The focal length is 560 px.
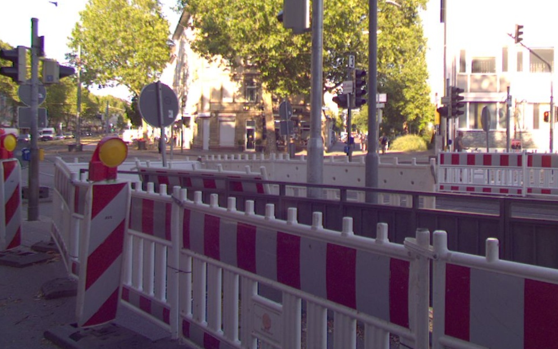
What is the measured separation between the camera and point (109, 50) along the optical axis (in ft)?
201

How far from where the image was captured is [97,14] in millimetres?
62991

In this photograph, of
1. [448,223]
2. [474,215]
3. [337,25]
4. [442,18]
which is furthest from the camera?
[442,18]

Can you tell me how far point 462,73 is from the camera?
1675 inches

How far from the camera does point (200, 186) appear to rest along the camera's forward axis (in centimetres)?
615

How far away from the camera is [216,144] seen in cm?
5450

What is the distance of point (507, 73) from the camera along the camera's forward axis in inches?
1639

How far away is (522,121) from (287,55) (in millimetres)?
16906

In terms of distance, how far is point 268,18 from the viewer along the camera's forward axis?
3679 centimetres

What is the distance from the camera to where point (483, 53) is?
120 ft

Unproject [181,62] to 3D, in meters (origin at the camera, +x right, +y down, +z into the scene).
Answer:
(-12.78, -14.52, 75.31)

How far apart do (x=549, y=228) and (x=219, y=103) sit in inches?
1848

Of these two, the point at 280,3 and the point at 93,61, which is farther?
the point at 93,61

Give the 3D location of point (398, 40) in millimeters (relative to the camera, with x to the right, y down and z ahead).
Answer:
(10003, -10798, 45570)

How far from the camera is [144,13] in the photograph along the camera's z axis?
61.9 m

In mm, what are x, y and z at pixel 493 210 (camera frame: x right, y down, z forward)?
(4616, 763, 11876)

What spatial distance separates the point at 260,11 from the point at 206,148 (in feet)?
77.9

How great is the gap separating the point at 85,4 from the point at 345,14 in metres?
41.5

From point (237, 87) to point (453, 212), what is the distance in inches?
1741

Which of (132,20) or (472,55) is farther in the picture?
(132,20)

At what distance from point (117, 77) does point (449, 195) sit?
2356 inches

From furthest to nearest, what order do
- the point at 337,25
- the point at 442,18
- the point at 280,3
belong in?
the point at 442,18, the point at 337,25, the point at 280,3

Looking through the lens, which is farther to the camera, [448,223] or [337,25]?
[337,25]
